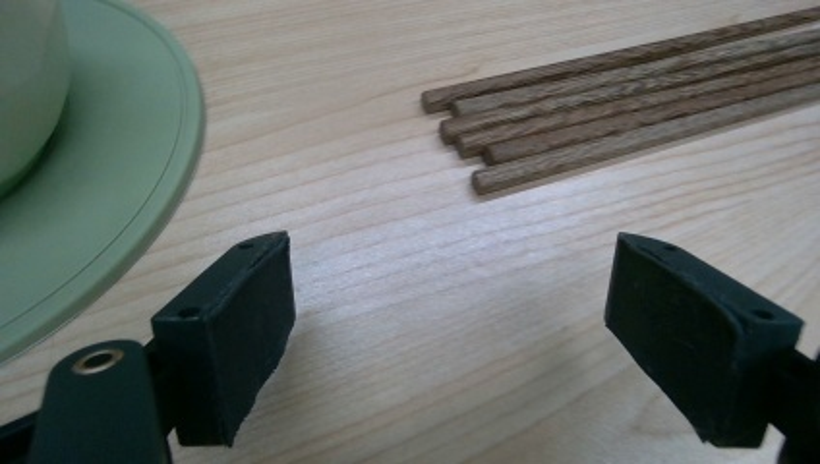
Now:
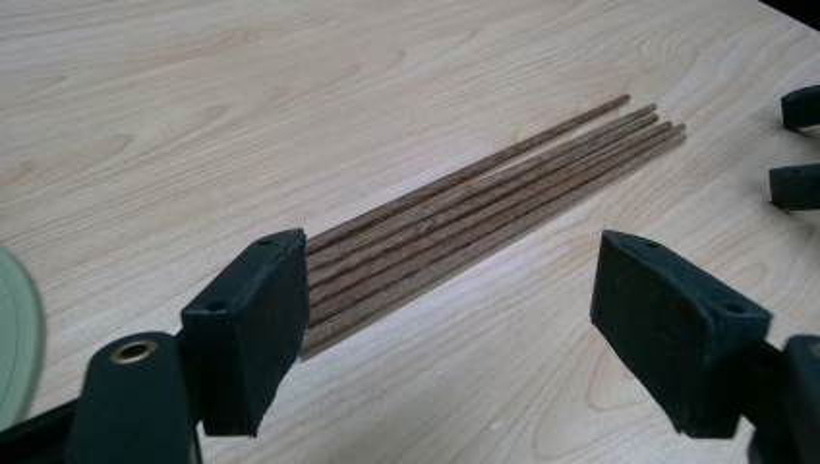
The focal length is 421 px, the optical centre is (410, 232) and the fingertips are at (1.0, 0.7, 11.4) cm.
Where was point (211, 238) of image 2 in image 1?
[378, 63]
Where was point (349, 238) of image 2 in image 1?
[541, 83]
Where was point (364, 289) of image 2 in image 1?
[561, 136]
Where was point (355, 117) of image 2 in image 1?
out of view
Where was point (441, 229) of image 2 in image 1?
[652, 93]
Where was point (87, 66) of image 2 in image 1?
out of view
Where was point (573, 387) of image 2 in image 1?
out of view
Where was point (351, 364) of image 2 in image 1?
[537, 216]
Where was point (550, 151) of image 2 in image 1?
[787, 37]
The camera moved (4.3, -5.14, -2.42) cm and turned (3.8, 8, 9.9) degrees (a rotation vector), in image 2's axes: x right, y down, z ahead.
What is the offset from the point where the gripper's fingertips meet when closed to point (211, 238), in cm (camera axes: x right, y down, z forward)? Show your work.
Match in image 1: (378, 63)
Lens distortion: small
With the camera's turn undone = (378, 63) rotated by (-3.8, -8, -9.9) degrees = (293, 104)
Shift in y = 104 - 238 = -134 px
Pixels from centre = 104 - 232 = -128 px
Depth = (focal length * move down - pixels from centre * move ahead) / shift = (421 * (-5.14) - (-128) * (-2.42)) / (-134) = (-2163.94 - 309.76) / (-134) = -2473.7 / (-134) = 18.5 cm
Right of the camera = (x - centre x) * depth / focal length = (211 - 410) * 18.5 / 421 = -8.7 cm
Down from the camera = (y - centre y) * depth / focal length = (238 - 232) * 18.5 / 421 = 0.3 cm
From the fingertips = (right, down, depth) - fingertips = (-8.7, 0.3, 18.5) - (1.0, 0.7, 11.4) = (-9.7, -0.4, 7.1) cm
Would closing now pinch that exact spot? no
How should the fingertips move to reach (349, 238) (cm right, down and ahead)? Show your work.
Match in image 1: (541, 83)
Lens distortion: small
With the camera's turn undone = (541, 83) rotated by (-3.8, -8, -9.9) degrees = (453, 103)
Shift in y = 103 - 238 = -135 px
Pixels from centre = 103 - 232 = -129 px
Depth = (focal length * move down - pixels from centre * move ahead) / shift = (421 * (-5.14) - (-129) * (-2.42)) / (-135) = (-2163.94 - 312.18) / (-135) = -2476.12 / (-135) = 18.3 cm
Right of the camera = (x - centre x) * depth / focal length = (349 - 410) * 18.3 / 421 = -2.7 cm
Down from the camera = (y - centre y) * depth / focal length = (238 - 232) * 18.3 / 421 = 0.3 cm
From the fingertips = (right, down, depth) - fingertips = (-2.7, 0.3, 18.3) - (1.0, 0.7, 11.4) = (-3.7, -0.4, 6.9) cm
Would closing now pinch that exact spot? no
